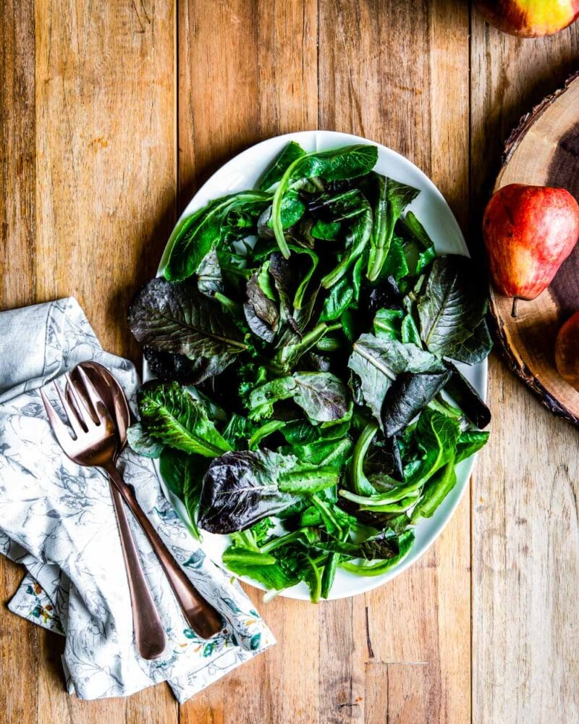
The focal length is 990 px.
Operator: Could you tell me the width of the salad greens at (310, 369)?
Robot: 23.9 cm.
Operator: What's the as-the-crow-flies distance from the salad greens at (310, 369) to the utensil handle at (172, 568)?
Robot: 18.7 cm.
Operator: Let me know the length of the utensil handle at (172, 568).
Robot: 15.0 cm.
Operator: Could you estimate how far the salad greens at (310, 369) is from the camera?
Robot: 71.1 cm.
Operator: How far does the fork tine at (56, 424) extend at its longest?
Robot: 5.3 cm.
